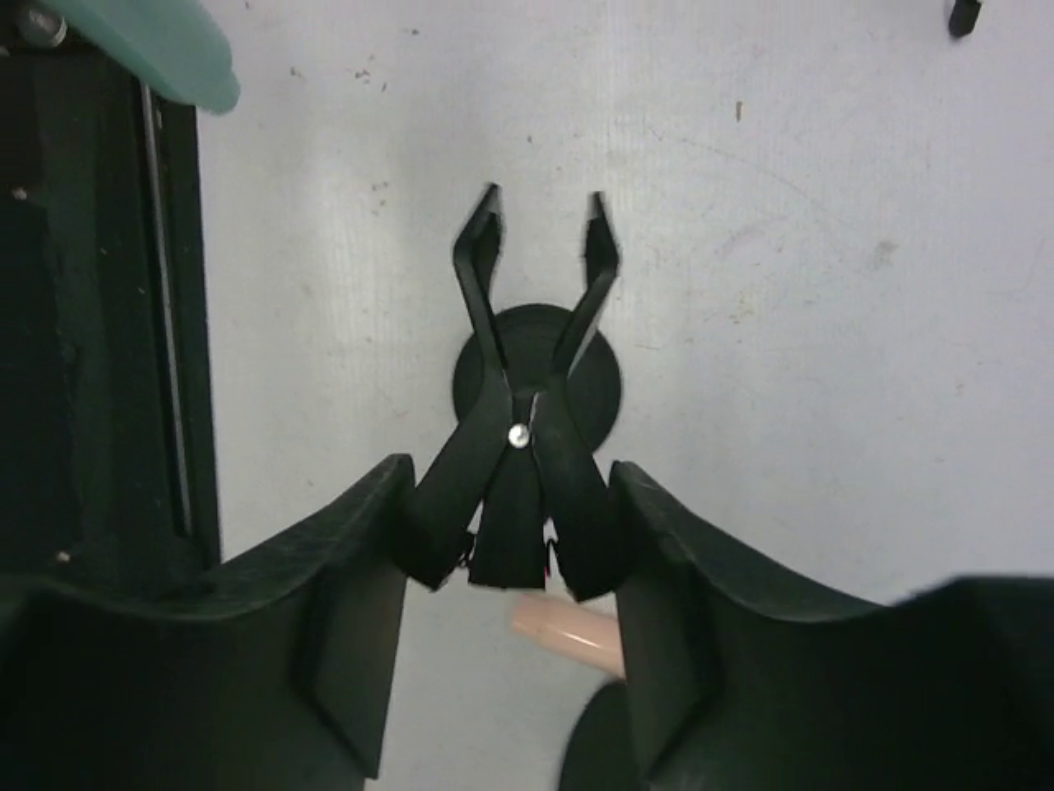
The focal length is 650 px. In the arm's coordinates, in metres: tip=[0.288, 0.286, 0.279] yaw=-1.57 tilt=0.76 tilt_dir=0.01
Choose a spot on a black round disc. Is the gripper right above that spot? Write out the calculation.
Black round disc: pixel (529, 328)
Spot straight below the gripper: (510, 474)
Error right in the image ~ 0.005 m
Error up in the image ~ 0.032 m
Image right, in the arm's axes = (cos(yaw), sin(yaw)) = (cos(-1.57), sin(-1.57)) = (0.001, -1.000)
Image up, in the arm's axes = (-sin(yaw), cos(yaw)) = (1.000, 0.001)
Move = error right * image right + error up * image up = 0.005 * (0.001, -1.000) + 0.032 * (1.000, 0.001) = (0.032, -0.005) m
Goal = tip + move = (0.288, 0.286) + (0.032, -0.005) = (0.320, 0.281) m
Distance to move = sqrt(0.032**2 + (-0.005)**2) = 0.032 m
Lined up (within 0.02 m)? 0.032 >= 0.02, so no
